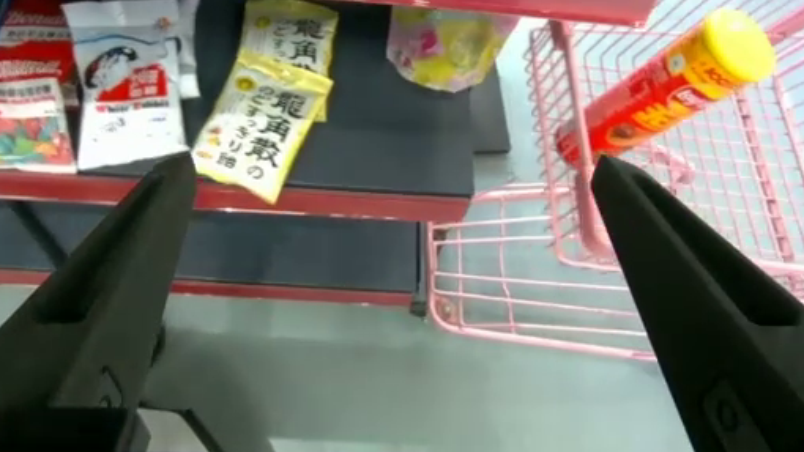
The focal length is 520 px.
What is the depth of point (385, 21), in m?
0.764
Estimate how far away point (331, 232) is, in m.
1.062
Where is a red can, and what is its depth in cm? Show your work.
Pixel: (670, 79)
Endpoints: (659, 54), (691, 115)
Size in the image = √((691 - 659)² + (115 - 54)²) = 69 px
Real size ≈ 6.4 cm
Distance from the camera = focal length · real size / size in the image = 520 · 6.4 / 69 = 48.2 cm
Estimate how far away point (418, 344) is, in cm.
112.1
